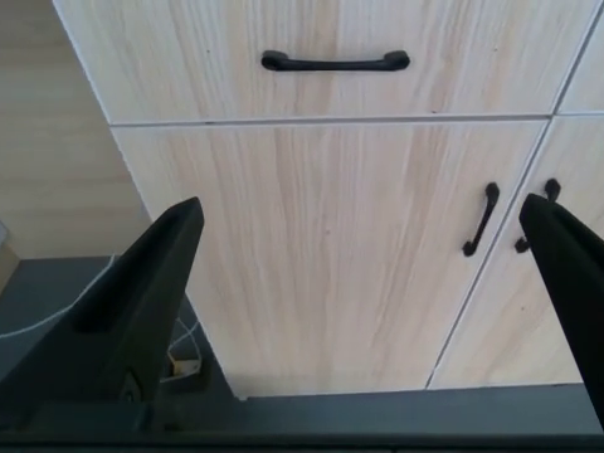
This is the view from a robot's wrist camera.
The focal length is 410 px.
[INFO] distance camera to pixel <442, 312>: 74.7 cm.
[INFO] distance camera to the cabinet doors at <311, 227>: 55.4 cm.
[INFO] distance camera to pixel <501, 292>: 70.4 cm.
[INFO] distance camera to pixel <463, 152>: 46.6 cm.
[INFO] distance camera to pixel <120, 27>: 35.6 cm.
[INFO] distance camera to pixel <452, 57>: 38.1 cm.
